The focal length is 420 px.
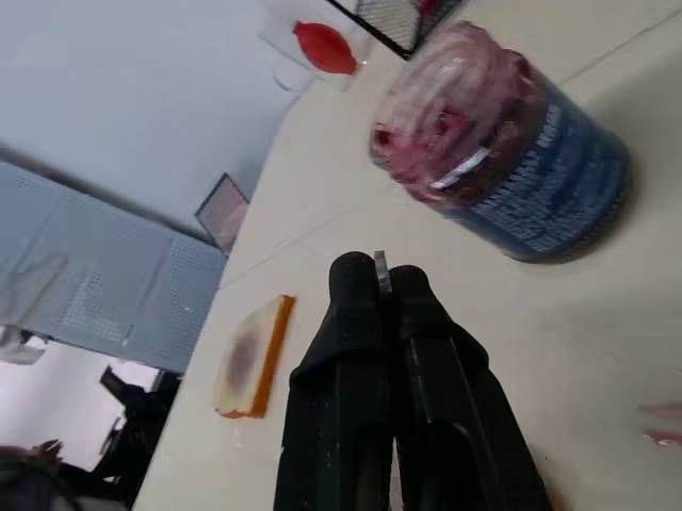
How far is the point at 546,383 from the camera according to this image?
145mm

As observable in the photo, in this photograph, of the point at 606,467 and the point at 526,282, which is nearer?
the point at 606,467

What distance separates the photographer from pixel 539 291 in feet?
0.54

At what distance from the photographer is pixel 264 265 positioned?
52.7 cm

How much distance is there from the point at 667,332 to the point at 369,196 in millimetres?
244

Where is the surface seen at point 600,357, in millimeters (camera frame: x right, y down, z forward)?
(85, 32, 133)

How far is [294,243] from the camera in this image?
18.20 inches

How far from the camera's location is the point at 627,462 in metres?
0.12

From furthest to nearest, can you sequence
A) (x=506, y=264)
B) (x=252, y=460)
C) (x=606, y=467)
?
(x=252, y=460) → (x=506, y=264) → (x=606, y=467)

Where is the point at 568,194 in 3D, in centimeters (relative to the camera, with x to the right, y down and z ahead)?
(7.5, -2.0, 13.3)

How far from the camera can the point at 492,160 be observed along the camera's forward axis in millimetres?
124

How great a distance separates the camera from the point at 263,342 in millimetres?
373

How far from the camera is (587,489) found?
0.12m

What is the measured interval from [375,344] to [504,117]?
87mm

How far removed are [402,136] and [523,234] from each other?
0.176 ft

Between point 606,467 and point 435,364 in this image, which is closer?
point 435,364

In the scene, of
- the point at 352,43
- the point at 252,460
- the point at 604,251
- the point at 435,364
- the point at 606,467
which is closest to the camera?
the point at 435,364

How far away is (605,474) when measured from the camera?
0.12 m

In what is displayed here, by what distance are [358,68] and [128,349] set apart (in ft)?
4.34

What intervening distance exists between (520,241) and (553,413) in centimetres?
5.9

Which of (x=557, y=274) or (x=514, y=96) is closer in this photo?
(x=514, y=96)

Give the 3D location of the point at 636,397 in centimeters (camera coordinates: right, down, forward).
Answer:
(8.7, 4.1, 11.9)

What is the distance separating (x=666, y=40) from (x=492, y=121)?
0.10m
